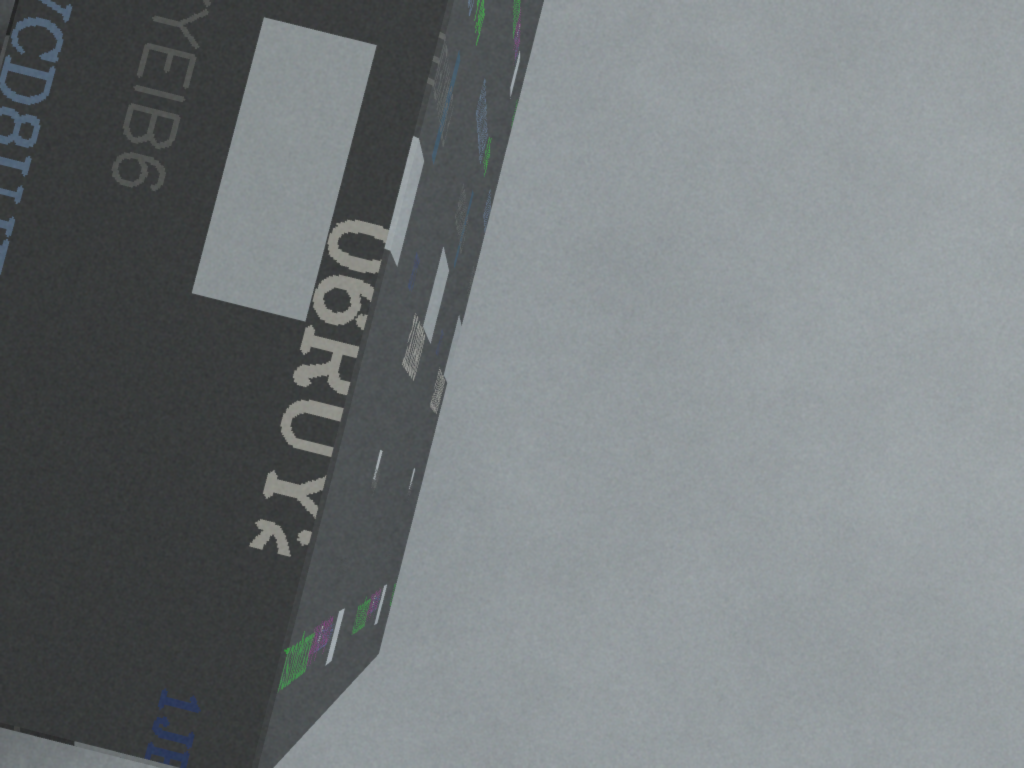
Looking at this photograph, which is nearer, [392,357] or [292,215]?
[292,215]

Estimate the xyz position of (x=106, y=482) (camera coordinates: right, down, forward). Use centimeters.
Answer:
(-5.7, 1.4, 29.2)

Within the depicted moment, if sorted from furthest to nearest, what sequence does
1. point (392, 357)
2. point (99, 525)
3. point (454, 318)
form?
point (454, 318)
point (392, 357)
point (99, 525)

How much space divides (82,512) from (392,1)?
0.085 m

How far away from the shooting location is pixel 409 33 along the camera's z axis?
297 mm

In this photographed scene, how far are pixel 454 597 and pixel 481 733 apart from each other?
0.128ft

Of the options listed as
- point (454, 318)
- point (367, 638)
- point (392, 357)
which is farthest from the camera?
point (454, 318)

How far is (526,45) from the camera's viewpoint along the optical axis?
1.820 feet

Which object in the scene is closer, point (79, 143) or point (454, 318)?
point (79, 143)

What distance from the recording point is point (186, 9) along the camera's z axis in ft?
0.973

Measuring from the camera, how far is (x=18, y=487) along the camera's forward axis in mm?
292

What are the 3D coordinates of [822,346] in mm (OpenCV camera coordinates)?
(89, -11, 589)

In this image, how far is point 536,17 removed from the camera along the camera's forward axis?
22.54 inches

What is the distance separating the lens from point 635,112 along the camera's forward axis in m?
0.593

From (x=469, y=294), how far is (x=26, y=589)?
30.6 centimetres

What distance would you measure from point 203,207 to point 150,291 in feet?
0.046

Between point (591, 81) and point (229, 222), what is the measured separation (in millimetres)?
312

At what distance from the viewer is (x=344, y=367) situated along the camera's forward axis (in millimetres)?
293

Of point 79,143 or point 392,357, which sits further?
point 392,357

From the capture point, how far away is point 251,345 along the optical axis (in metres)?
0.294

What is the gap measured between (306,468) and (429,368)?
0.602ft

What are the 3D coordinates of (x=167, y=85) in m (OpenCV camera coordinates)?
(-0.049, -0.043, 0.296)

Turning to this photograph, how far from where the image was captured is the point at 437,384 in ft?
1.744
